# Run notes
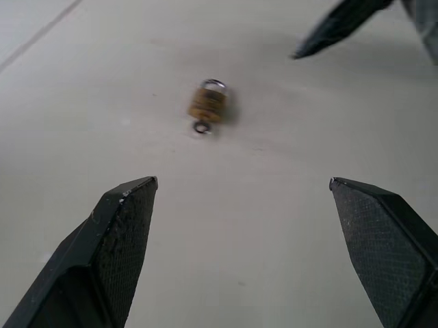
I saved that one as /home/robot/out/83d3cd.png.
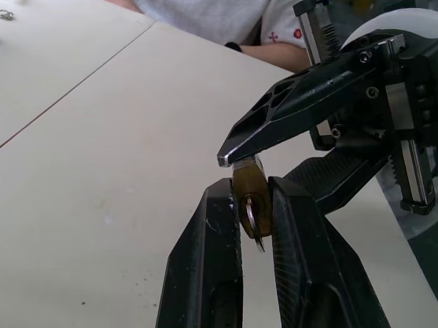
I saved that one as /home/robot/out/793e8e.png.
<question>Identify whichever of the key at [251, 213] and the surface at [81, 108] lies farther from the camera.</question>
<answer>surface at [81, 108]</answer>
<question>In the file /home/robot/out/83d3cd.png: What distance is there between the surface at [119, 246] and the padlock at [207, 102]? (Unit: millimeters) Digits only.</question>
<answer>143</answer>
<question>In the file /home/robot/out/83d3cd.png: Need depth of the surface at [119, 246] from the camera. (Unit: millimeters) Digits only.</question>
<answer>68</answer>
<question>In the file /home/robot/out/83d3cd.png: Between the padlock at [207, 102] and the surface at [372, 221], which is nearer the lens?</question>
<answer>surface at [372, 221]</answer>
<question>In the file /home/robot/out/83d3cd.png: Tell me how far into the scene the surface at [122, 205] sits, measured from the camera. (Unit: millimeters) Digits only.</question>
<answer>70</answer>
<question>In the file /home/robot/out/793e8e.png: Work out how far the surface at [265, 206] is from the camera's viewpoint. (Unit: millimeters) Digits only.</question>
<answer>92</answer>
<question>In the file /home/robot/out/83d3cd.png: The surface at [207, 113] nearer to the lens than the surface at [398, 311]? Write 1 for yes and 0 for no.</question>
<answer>0</answer>
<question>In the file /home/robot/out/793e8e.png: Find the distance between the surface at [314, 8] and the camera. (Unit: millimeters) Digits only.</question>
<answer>139</answer>
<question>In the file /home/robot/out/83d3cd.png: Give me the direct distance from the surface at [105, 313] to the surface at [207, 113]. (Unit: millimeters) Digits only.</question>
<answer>149</answer>
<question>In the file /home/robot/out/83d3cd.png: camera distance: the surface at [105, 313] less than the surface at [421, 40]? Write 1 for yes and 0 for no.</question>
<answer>1</answer>
